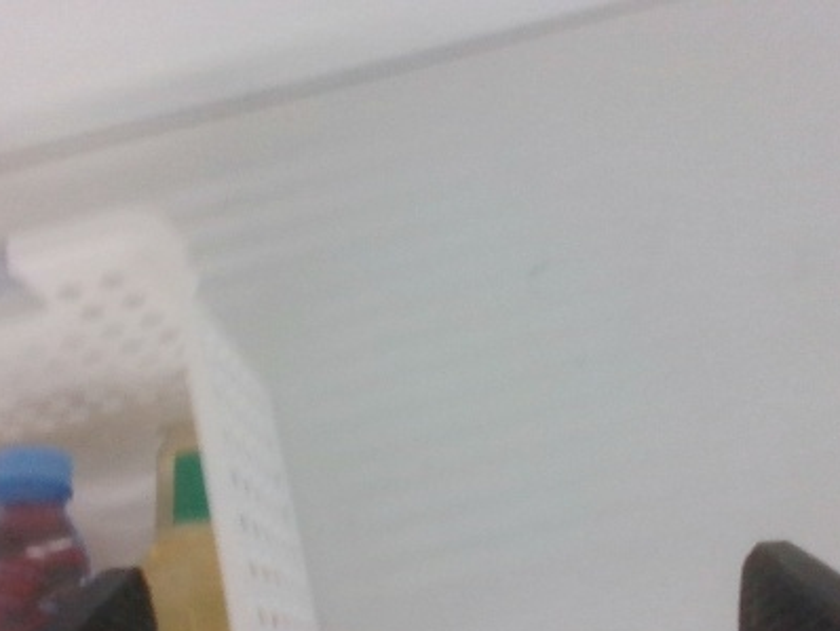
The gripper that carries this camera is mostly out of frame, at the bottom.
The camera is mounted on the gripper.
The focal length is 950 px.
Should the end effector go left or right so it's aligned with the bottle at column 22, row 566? Left!
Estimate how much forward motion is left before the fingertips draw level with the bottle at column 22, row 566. Around 20.5 cm forward.
